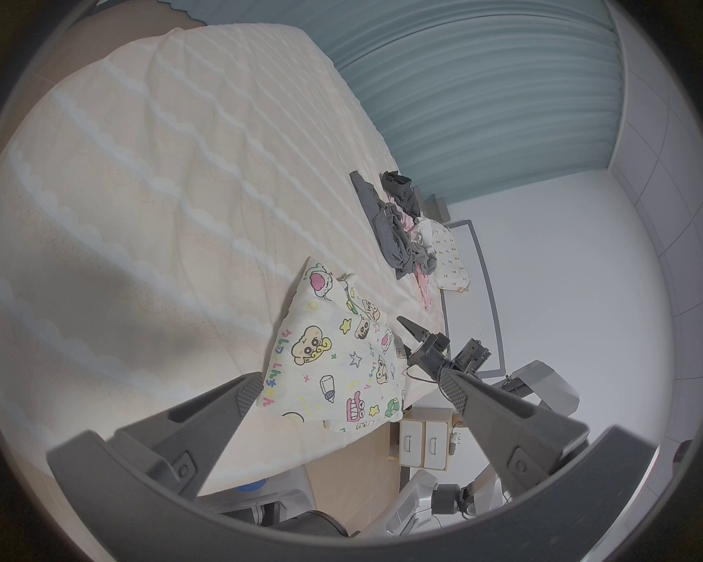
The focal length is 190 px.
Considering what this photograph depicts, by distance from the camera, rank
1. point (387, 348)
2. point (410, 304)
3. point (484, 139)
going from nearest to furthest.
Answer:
point (387, 348)
point (410, 304)
point (484, 139)

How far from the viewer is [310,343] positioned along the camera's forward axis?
0.644ft

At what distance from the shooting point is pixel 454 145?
1.262 meters

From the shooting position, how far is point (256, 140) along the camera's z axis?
0.223 meters

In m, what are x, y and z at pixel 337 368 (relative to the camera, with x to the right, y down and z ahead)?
(-0.016, 0.107, 0.219)

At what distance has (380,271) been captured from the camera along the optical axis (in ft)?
1.676

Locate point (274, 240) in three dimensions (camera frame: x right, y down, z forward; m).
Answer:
(-0.097, -0.052, 0.229)

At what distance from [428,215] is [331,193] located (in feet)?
5.880

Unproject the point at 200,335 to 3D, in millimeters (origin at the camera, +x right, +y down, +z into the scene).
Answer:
(-129, 47, 135)

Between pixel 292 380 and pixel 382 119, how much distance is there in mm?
1634

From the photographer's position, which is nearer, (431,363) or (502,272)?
(431,363)

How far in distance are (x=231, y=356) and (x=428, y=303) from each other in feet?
2.998

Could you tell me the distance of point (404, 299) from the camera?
633 mm

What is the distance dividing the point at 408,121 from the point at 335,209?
4.508 feet

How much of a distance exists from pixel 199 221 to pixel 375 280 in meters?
0.384

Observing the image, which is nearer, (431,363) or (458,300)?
(431,363)

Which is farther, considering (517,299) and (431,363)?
(517,299)

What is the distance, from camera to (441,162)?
144.0cm

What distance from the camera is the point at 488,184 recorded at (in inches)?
62.07

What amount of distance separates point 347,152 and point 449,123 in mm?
1275

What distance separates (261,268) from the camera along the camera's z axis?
20.6 cm

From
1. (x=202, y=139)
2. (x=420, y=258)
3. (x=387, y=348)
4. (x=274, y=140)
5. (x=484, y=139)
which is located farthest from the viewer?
(x=484, y=139)

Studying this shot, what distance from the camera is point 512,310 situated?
48.38 inches
